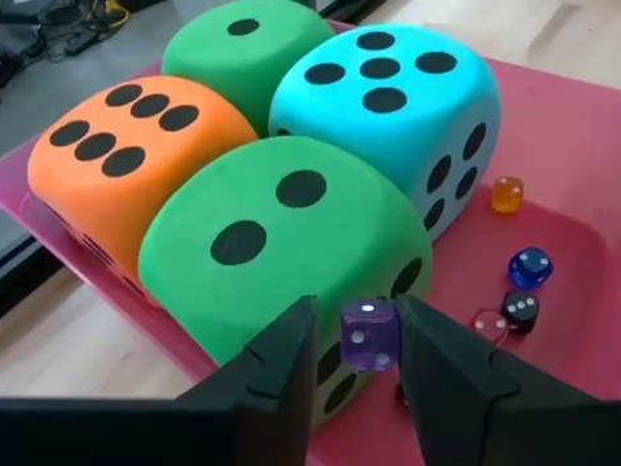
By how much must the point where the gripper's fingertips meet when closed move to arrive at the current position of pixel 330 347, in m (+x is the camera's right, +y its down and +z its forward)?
(-0.007, 0.013, 0.011)

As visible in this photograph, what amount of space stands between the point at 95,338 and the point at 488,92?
0.215 metres

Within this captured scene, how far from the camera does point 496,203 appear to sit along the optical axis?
0.214m

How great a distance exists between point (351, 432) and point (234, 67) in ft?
0.544

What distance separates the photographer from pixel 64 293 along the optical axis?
232 millimetres

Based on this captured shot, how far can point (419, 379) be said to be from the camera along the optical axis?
0.087m

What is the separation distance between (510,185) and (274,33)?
140 mm

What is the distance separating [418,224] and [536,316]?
0.259 ft

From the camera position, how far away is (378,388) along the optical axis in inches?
6.80

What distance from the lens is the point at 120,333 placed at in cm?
21.1

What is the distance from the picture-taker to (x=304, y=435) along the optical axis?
0.270ft

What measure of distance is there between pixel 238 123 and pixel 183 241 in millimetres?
67

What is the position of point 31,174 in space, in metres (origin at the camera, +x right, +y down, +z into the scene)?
(-0.112, -0.024, 0.169)

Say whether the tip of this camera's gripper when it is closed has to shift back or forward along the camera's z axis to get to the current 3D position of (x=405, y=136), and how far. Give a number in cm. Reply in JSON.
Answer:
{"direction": "forward", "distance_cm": 4.1}

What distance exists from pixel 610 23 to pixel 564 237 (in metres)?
0.219

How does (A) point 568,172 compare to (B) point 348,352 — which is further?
(A) point 568,172

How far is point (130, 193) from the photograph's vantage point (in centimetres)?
15.2

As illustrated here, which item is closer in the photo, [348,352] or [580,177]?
[348,352]

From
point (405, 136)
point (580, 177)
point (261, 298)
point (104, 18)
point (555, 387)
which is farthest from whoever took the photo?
point (104, 18)

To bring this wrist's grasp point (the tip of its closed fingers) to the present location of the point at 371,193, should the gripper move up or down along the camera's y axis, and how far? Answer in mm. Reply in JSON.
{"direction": "up", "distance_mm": 33}

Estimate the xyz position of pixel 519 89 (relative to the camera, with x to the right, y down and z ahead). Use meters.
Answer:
(0.095, -0.065, 0.188)

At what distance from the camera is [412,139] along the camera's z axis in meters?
0.150

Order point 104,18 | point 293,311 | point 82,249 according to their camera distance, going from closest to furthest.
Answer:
point 293,311
point 82,249
point 104,18

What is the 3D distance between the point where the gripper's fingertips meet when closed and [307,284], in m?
0.016

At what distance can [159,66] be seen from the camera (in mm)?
224

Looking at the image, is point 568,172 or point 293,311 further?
point 568,172

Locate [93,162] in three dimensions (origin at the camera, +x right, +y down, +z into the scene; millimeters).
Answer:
(-83, -27, 163)
